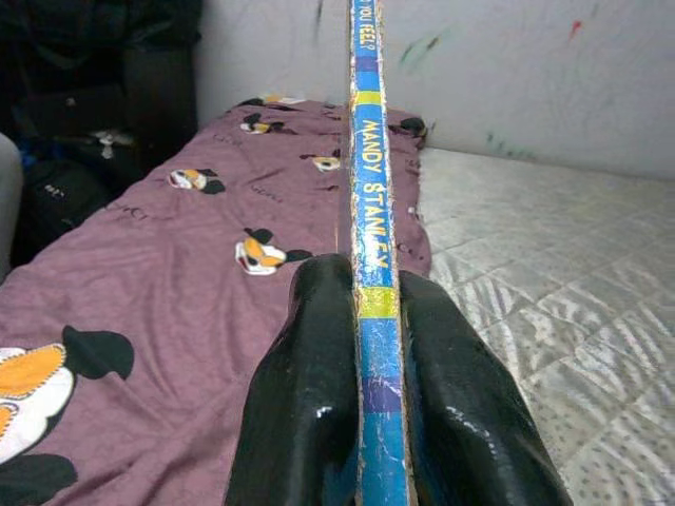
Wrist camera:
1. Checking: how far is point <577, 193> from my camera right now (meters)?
Its depth is about 1.134 meters.
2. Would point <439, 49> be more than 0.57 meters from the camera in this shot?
yes
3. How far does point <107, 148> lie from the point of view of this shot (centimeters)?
Point <107, 148> sits about 112.2 centimeters away.
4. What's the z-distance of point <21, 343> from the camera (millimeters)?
The depth is 493 millimeters.
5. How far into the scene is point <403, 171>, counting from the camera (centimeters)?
It's about 104.1 centimeters away.
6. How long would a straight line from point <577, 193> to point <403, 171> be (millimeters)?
Roughly 489 millimeters.
